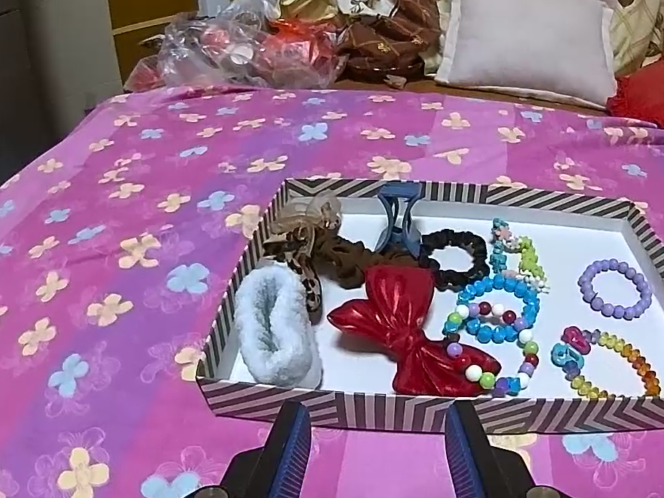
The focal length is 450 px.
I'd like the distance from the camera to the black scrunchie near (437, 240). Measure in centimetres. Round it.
Roughly 36 centimetres.

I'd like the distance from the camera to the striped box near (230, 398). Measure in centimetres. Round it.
Roughly 23 centimetres.

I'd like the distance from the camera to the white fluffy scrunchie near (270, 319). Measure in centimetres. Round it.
Roughly 25 centimetres.

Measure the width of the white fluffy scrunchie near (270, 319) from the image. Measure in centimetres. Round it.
Somewhere near 4 centimetres.

